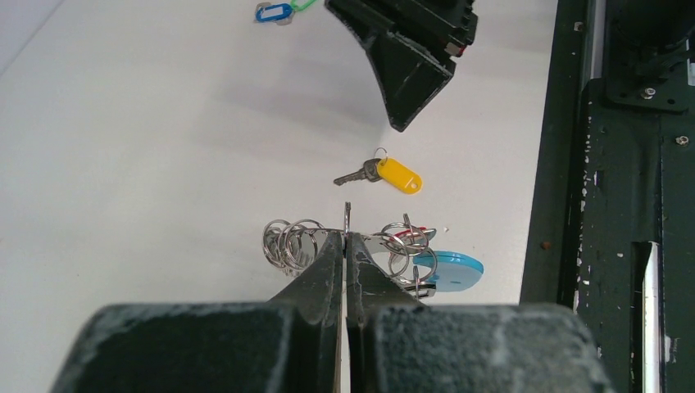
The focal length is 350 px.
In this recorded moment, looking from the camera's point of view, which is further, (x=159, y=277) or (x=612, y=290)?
(x=159, y=277)

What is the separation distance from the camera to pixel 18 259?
0.36 metres

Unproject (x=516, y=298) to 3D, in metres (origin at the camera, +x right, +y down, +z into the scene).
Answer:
(0.138, 0.082, 0.292)

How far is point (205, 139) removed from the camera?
0.40 metres

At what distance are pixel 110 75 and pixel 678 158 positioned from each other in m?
0.64

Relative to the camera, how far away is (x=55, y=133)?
425 mm

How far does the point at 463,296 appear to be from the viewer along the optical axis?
0.30 m

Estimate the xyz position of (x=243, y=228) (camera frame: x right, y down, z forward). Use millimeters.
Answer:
(-105, 28, 347)

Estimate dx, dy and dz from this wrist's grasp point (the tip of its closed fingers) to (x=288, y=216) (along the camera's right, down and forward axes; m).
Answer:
(-0.058, -0.001, 0.196)

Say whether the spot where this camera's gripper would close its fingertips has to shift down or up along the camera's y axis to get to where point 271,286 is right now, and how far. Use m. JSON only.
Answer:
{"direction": "down", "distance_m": 0.062}

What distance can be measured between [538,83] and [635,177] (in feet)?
0.44

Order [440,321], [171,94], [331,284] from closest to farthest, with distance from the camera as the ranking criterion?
1. [440,321]
2. [331,284]
3. [171,94]

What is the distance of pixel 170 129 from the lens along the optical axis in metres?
0.41

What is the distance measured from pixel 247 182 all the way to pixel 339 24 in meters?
0.24

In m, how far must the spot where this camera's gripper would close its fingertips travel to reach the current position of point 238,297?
0.21

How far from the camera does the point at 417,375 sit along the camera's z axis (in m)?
0.03

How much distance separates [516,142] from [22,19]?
2.184 feet

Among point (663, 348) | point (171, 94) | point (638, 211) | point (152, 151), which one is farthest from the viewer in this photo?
point (171, 94)

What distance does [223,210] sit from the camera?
1.173 ft

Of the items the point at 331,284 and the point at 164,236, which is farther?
the point at 164,236

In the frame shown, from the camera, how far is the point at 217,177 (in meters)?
0.37

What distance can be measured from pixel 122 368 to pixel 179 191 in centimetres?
37.9

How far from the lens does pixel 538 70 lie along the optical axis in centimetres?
38.2

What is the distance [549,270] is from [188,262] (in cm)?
32.9

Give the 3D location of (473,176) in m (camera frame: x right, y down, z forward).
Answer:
(0.119, -0.022, 0.341)

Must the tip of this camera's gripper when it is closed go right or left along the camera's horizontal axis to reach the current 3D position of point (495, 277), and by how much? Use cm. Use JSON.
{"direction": "right", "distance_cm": 12.6}

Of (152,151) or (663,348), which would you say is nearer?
(663,348)
